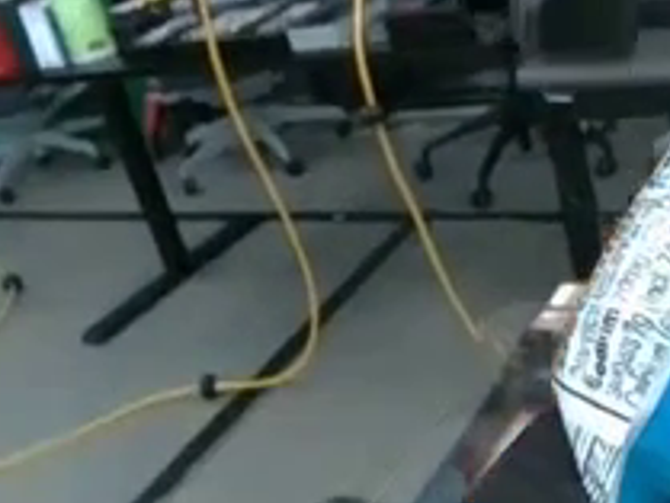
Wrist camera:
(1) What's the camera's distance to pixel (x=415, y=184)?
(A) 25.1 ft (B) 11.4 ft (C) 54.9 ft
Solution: B
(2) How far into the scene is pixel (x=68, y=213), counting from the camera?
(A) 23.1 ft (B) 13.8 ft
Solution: B
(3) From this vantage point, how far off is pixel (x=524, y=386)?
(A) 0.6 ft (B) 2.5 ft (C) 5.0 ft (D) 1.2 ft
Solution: B
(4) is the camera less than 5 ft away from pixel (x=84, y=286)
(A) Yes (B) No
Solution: B
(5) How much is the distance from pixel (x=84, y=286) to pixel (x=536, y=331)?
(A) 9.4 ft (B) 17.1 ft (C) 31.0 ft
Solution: A
